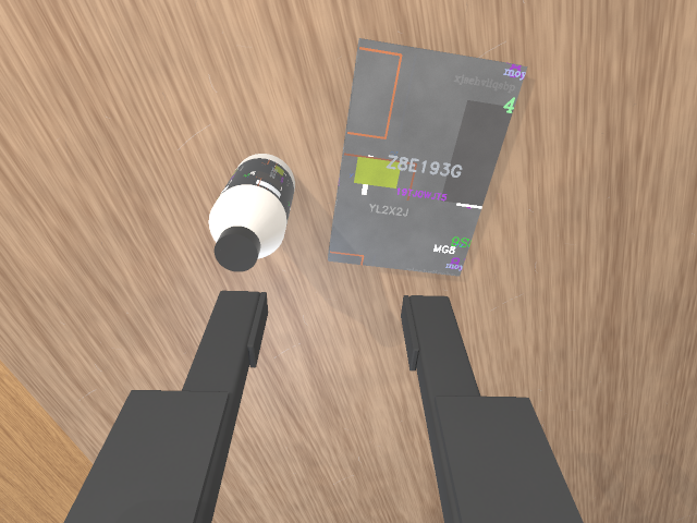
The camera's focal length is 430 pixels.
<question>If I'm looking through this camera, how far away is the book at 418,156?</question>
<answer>40.0 centimetres</answer>
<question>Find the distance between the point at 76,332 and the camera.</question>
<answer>50.8 centimetres</answer>
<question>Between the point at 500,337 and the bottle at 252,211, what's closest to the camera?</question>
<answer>the bottle at 252,211</answer>
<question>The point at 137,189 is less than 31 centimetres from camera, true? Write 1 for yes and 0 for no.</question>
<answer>0</answer>
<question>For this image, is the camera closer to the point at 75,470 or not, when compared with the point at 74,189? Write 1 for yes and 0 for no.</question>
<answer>0</answer>
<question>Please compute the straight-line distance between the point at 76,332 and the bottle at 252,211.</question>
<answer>33.6 centimetres</answer>
